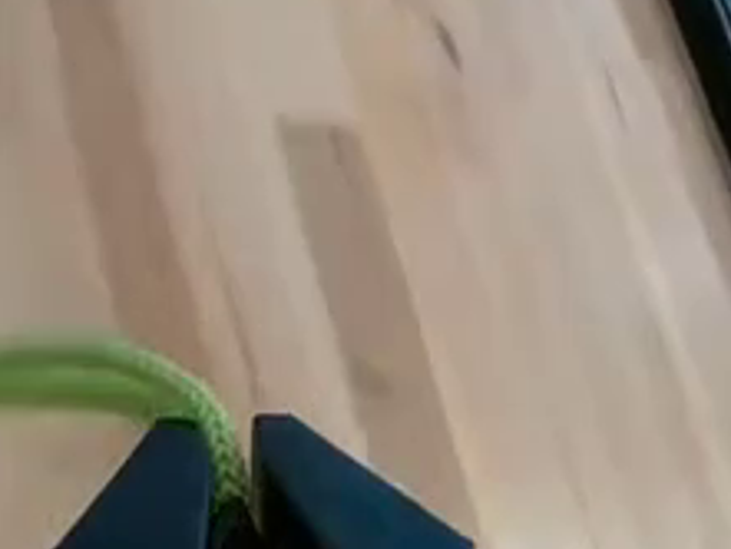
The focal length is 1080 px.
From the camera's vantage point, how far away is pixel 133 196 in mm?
336

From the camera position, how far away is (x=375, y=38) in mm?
449

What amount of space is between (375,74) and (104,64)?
0.430ft

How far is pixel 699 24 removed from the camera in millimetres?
634

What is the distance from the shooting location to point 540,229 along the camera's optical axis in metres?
0.485

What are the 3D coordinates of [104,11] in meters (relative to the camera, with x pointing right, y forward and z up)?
(-0.089, 0.353, 0.089)

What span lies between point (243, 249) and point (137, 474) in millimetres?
278

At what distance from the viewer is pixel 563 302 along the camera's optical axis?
0.479m

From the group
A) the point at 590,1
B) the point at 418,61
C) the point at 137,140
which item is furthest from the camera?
the point at 590,1

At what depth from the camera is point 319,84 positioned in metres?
0.416

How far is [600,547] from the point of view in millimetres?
443

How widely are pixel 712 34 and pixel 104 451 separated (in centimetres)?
45.6

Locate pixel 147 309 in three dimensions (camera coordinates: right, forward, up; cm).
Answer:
(-6.8, 32.6, -1.1)

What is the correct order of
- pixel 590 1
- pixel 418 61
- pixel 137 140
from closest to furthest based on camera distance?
pixel 137 140 → pixel 418 61 → pixel 590 1

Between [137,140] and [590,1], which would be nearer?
[137,140]

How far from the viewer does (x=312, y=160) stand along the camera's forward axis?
39.9 cm

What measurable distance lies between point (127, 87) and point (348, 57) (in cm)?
11.3

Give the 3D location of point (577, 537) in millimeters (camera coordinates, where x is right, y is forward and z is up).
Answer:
(77, 434, -101)

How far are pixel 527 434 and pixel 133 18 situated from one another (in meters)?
0.217

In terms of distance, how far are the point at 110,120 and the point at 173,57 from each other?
4.1cm

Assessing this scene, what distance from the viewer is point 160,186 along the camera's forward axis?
0.345 metres

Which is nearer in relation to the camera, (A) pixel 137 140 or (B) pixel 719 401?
(A) pixel 137 140

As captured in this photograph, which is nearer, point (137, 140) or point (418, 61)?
point (137, 140)
